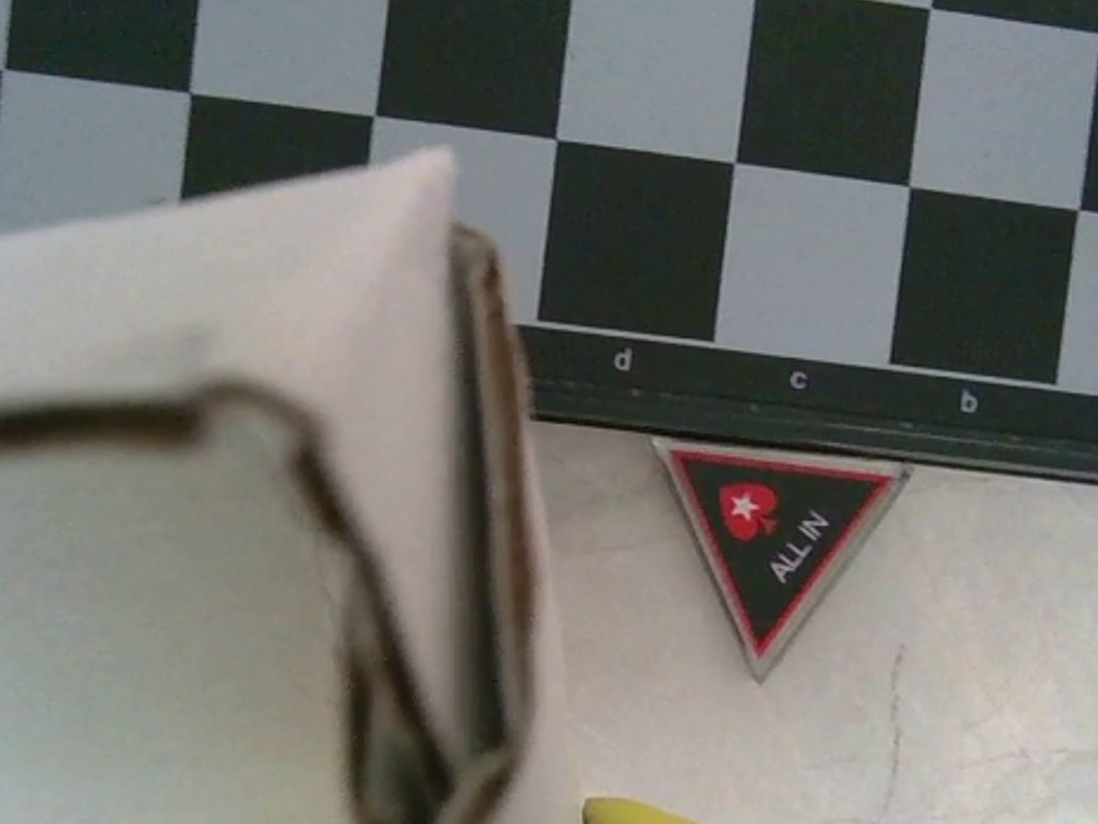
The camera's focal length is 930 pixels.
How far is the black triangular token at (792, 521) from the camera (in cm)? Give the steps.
True size ≈ 5.7 cm
Endpoints: (705, 559), (905, 473)
Size in the image = √((905 - 705)² + (559 - 473)²) = 218 px
Distance from the camera = focal length × true size / size in the image = 930 × 5.7 / 218 = 24.3 cm
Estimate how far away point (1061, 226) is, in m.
0.21
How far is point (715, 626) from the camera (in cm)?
24.8
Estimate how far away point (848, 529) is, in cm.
24.2
